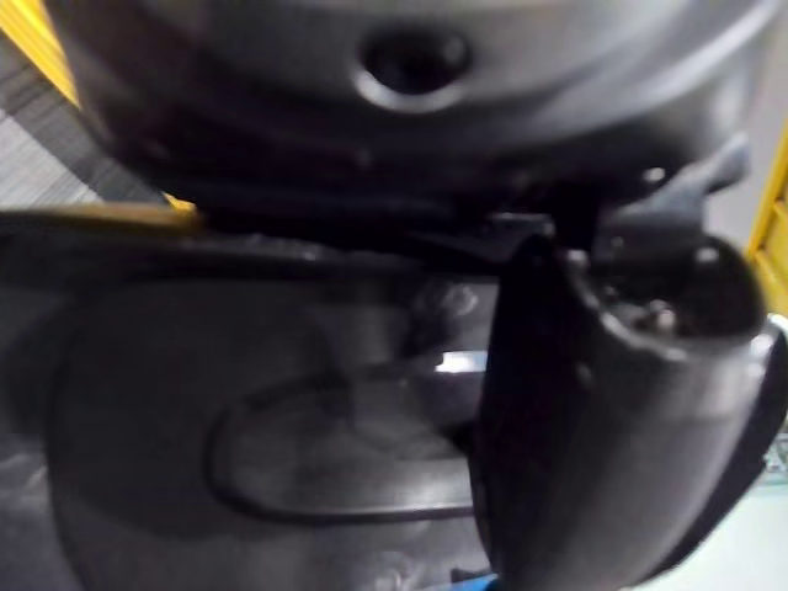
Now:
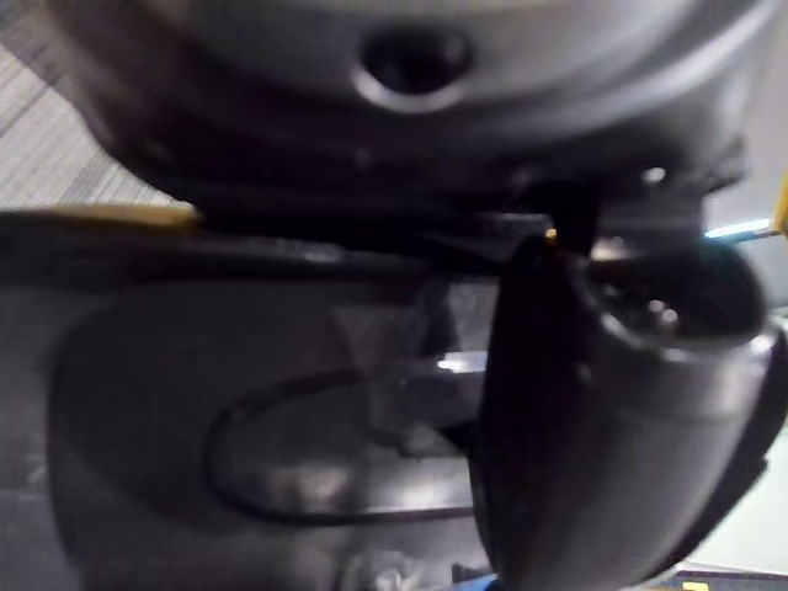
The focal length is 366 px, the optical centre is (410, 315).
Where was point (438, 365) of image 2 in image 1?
moved
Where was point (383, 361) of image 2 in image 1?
moved
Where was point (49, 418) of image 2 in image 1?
moved
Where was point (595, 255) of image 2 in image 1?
moved
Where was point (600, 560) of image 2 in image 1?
on the gripper
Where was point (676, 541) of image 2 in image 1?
on the gripper
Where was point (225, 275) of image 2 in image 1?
on the gripper
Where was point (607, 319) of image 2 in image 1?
on the gripper
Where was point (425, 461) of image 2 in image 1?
moved
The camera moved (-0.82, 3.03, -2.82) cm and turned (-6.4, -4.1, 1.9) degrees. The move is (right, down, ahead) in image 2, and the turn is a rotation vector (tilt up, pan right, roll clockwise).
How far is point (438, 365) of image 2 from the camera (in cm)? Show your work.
In image 1: it moved, so can't triangulate
Depth ≈ 9.4 cm
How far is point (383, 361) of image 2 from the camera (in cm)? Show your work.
In image 1: it moved, so can't triangulate
Depth ≈ 9.2 cm
